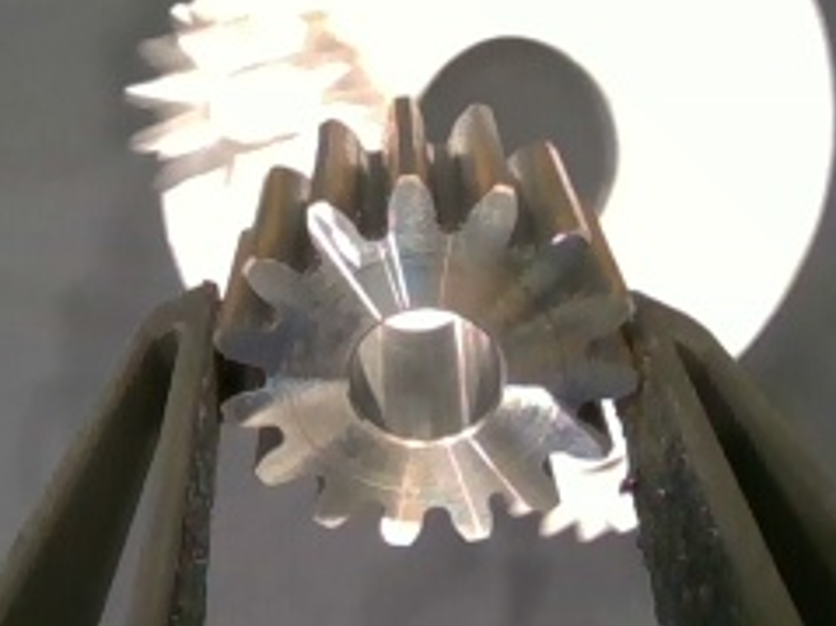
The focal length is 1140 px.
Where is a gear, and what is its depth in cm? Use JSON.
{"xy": [428, 309], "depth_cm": 10.7}
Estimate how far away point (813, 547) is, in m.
0.090
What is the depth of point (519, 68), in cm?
23.8
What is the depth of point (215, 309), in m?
0.118
